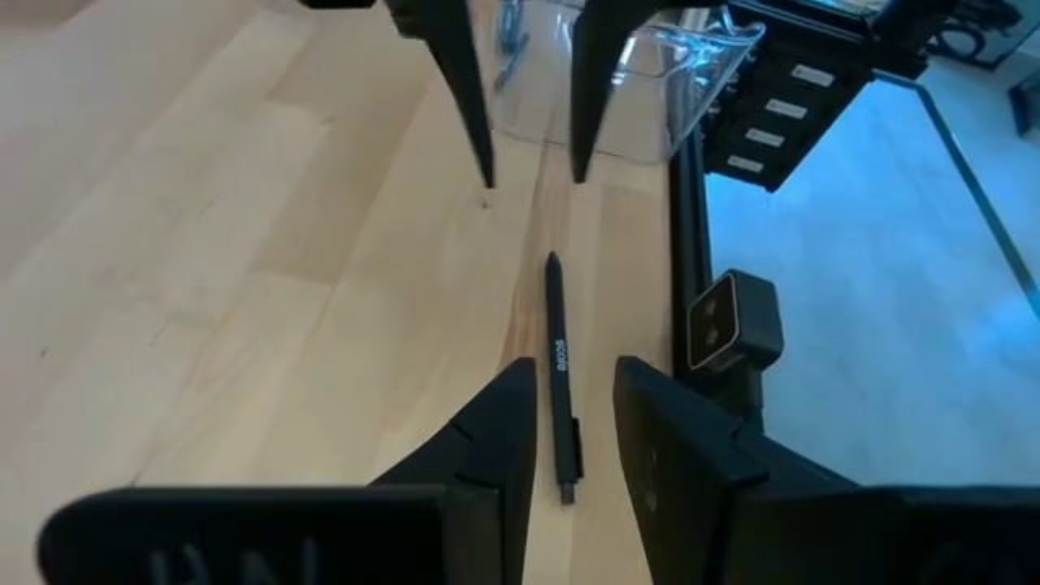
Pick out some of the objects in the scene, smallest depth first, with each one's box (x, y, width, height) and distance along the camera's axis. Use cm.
1. black pen: [544, 252, 39, 253]; 25.6 cm
2. clear plastic container: [479, 0, 286, 164]; 36.7 cm

